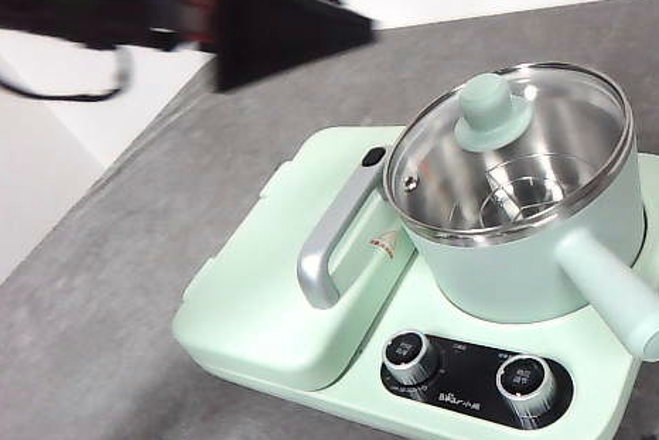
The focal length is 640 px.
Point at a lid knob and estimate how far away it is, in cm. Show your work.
Pixel: (497, 118)
Opposite edges: (461, 144), (509, 91)
Size in the image = √((509 − 461)² + (144 − 91)²) = 72 px
Physical size ≈ 4.1 cm
Distance from the camera = focal length × physical size / size in the image = 640 × 4.1 / 72 = 36.4 cm
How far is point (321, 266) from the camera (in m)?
0.44
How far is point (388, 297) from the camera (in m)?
0.48
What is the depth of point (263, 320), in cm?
47.5
